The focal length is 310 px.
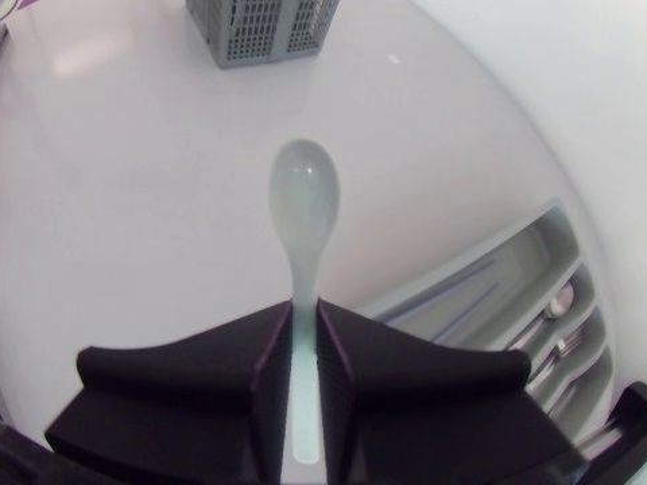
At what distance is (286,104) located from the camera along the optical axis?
31.2cm

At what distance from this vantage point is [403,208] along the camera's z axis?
0.304 metres

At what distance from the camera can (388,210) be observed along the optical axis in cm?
29.7

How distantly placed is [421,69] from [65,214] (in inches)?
20.34

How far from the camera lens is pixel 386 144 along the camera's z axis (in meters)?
0.330

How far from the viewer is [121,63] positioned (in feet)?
0.898

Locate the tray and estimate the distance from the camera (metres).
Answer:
(522,310), 0.257 metres

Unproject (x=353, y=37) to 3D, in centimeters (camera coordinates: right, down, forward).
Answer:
(5.2, -32.4, 40.6)

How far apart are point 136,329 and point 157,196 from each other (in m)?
0.115

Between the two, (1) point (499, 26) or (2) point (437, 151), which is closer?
(2) point (437, 151)

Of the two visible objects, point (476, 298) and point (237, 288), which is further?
point (476, 298)

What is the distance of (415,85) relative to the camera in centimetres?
39.6

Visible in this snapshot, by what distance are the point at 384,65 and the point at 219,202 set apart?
12.80 inches

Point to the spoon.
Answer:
(305,202)

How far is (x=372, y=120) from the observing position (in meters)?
0.339

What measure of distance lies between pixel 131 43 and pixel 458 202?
0.474 metres

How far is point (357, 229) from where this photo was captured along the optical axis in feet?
0.918

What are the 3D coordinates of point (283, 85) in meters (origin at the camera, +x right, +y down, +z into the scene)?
(-0.045, -0.183, 0.322)

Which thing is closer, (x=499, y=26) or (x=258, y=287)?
(x=258, y=287)
